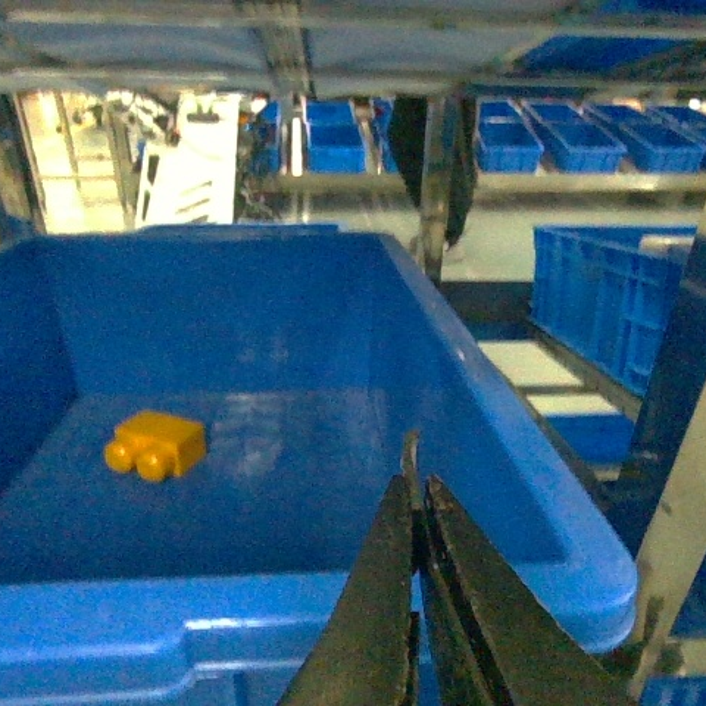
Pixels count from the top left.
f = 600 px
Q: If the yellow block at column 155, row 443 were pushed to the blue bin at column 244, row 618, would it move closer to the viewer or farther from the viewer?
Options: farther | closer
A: closer
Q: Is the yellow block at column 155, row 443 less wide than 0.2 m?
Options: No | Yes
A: Yes
